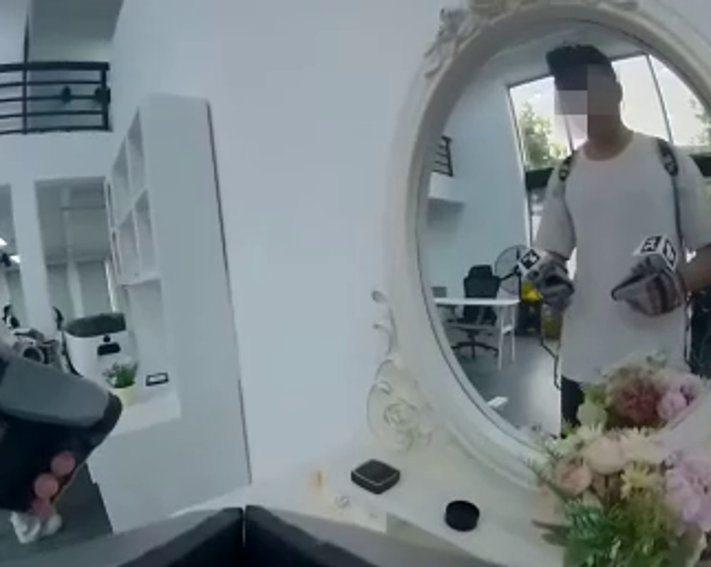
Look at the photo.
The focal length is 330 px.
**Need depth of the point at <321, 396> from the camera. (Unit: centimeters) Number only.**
78.5

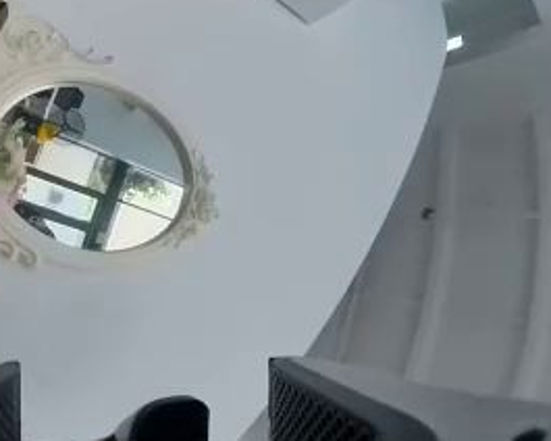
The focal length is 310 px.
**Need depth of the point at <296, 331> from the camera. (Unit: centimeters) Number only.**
122.2

